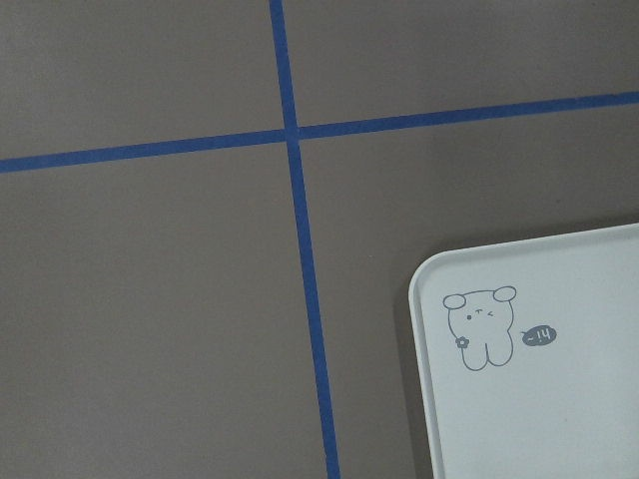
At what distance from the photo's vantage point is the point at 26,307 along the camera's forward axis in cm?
34.8

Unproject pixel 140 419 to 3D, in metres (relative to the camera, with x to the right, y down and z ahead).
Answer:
(-0.137, 0.135, 0.353)

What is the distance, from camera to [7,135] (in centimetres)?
34.6

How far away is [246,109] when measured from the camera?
35.8 cm

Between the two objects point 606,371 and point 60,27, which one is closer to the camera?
point 60,27

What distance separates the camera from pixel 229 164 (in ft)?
1.171

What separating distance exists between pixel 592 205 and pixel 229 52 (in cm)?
31.3

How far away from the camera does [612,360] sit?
37.5cm

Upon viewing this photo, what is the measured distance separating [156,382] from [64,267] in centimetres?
11.1

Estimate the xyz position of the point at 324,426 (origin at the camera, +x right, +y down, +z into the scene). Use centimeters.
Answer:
(0.4, 14.4, 36.2)

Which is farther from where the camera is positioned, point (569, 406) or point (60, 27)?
point (569, 406)

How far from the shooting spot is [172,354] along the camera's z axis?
35.5 cm

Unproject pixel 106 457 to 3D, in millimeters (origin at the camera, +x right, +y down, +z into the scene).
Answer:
(-162, 164, 352)

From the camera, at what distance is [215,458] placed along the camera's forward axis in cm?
35.7

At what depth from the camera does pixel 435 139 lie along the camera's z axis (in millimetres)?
368

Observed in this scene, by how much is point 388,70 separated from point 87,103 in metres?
0.232

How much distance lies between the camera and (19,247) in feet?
1.139

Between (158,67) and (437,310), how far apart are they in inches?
11.24

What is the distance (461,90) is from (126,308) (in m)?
0.311

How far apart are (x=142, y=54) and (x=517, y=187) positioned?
0.310 meters

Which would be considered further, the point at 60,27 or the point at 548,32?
the point at 548,32
